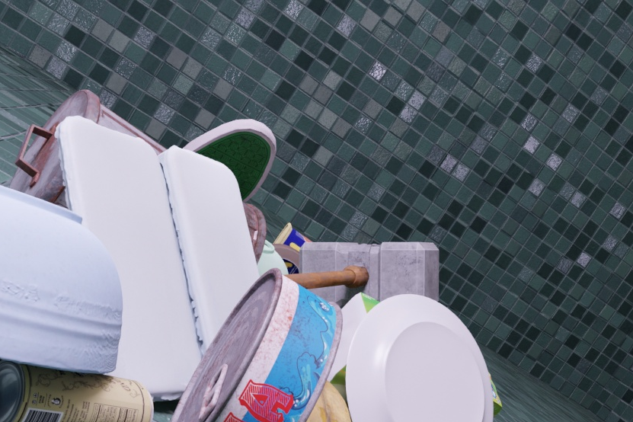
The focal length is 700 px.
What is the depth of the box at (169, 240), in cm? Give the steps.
Endpoints: (84, 118), (158, 401)
Actual size ≈ 21.9 cm
Size in pixels = √((158 - 84)² + (401 - 118)²) = 293 px
Distance = focal length · actual size / size in pixels = 700 · 21.9 / 293 = 52.3 cm
